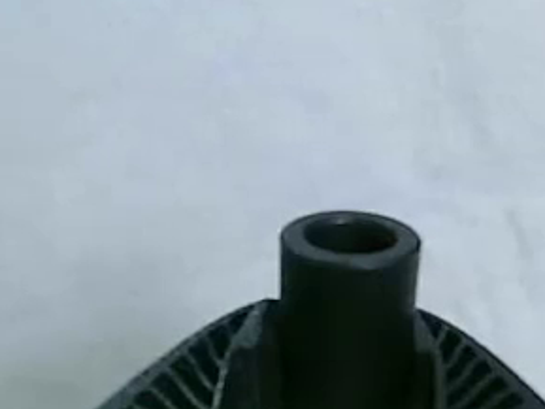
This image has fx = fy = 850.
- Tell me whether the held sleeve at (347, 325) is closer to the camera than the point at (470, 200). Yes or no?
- Yes.
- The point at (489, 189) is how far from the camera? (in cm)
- 22 centimetres.
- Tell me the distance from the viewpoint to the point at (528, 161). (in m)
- 0.22 metres.
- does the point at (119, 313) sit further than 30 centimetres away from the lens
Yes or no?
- No.
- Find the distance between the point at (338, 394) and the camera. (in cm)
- 13 centimetres.
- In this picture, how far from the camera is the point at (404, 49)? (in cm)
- 23 centimetres.
